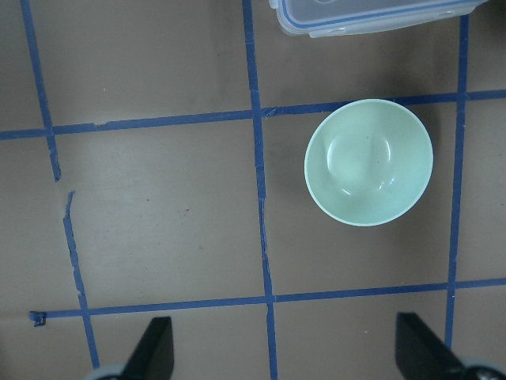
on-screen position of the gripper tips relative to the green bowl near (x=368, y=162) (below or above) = below
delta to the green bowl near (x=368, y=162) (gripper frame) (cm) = 12.3 right, 5.9 up, 28.9 forward
